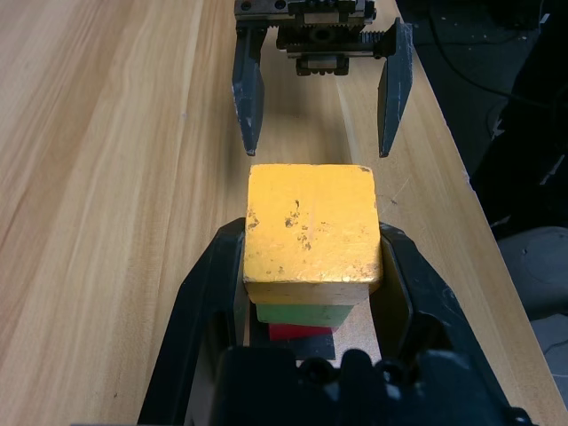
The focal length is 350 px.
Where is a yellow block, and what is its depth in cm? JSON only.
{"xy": [312, 240], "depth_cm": 10.3}
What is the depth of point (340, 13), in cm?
20.1
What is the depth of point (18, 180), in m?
0.264
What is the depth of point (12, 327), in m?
0.205
